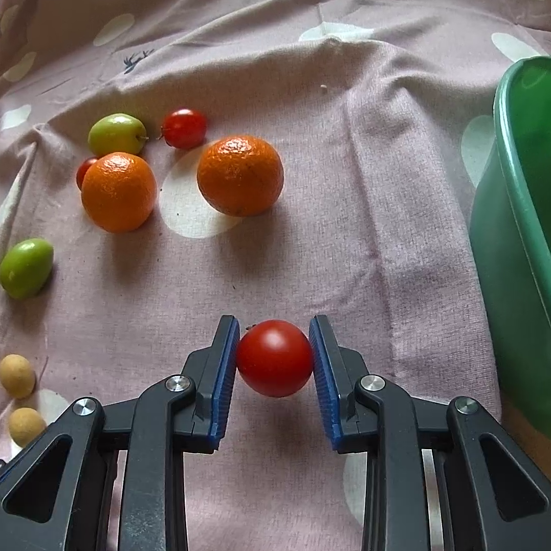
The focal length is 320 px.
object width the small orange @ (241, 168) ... 4.1 cm
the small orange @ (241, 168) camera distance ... 13.6 cm
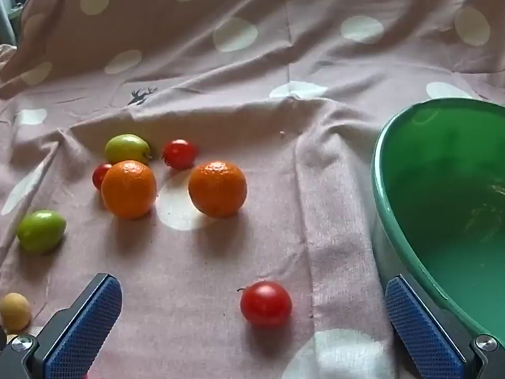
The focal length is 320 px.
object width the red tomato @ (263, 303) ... 2.8 cm
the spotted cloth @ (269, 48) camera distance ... 40.9 cm
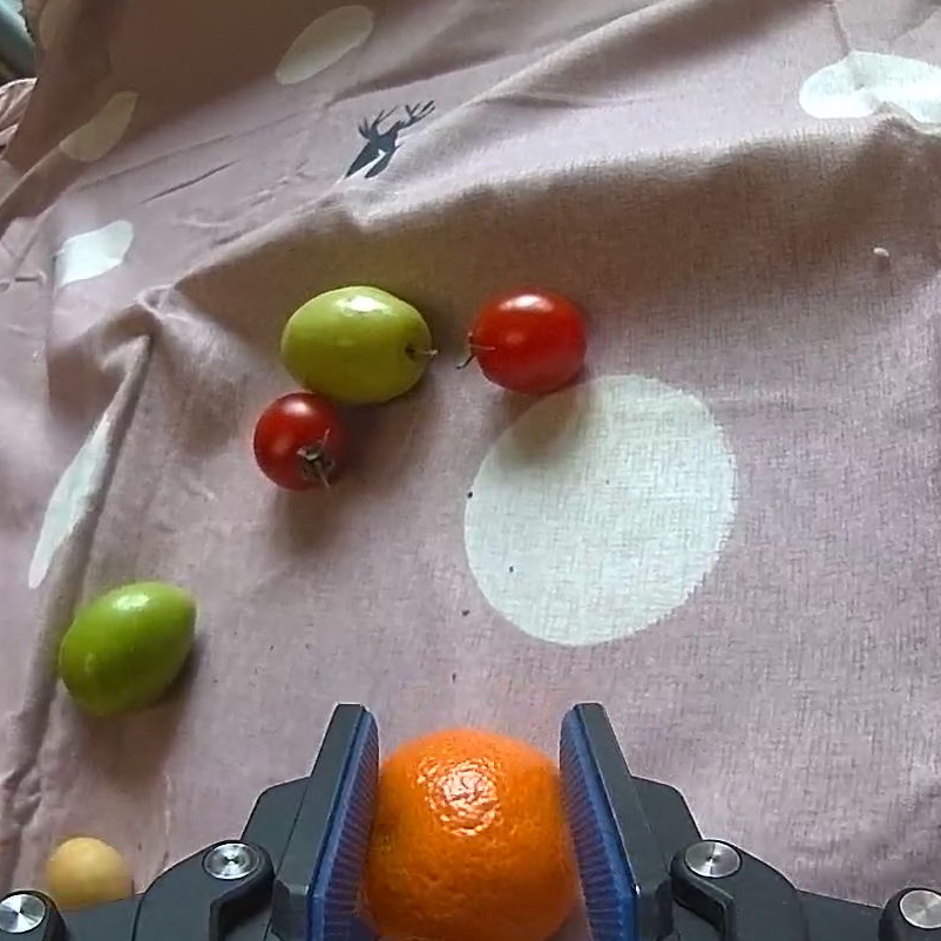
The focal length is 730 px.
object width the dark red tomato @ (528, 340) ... 3.0 cm
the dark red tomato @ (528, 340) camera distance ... 17.4 cm
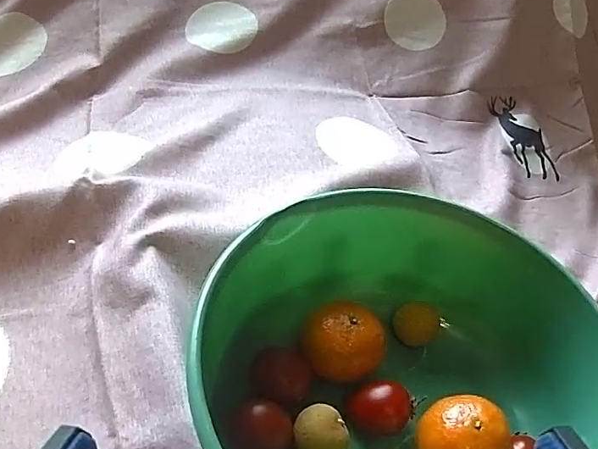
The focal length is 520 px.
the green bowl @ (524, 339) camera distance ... 27.5 cm
